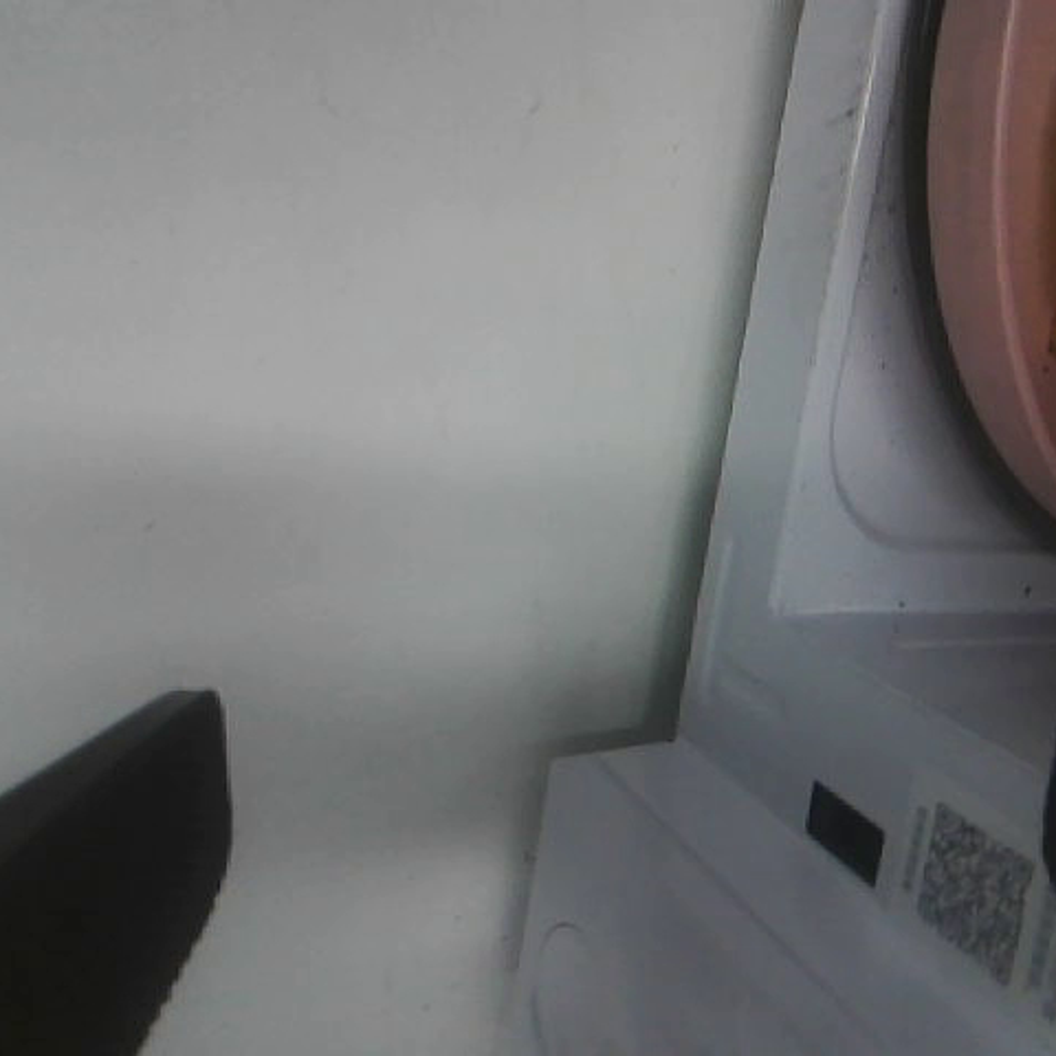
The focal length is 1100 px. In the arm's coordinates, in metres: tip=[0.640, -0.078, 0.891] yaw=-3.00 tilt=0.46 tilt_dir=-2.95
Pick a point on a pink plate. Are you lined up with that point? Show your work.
Pink plate: at (1008, 53)
Going straight down, the gripper lands at: (334, 426)
Gap right in the image ~ 0.103 m
Gap up in the image ~ 0.077 m
Image right, in the arm's axes = (cos(yaw), sin(yaw)) = (cos(-3.00), sin(-3.00)) = (-0.990, -0.141)
Image up, in the arm's axes = (-sin(yaw), cos(yaw)) = (0.141, -0.990)
Move = gap right * image right + gap up * image up = 0.103 * (-0.990, -0.141) + 0.077 * (0.141, -0.990) = (-0.091, -0.091) m
Target = tip + move = (0.640, -0.078) + (-0.091, -0.091) = (0.549, -0.169) m
Distance to move = sqrt((-0.091)**2 + (-0.091)**2) = 0.129 m
Lined up (within 0.02 m)? 0.129 >= 0.02, so no
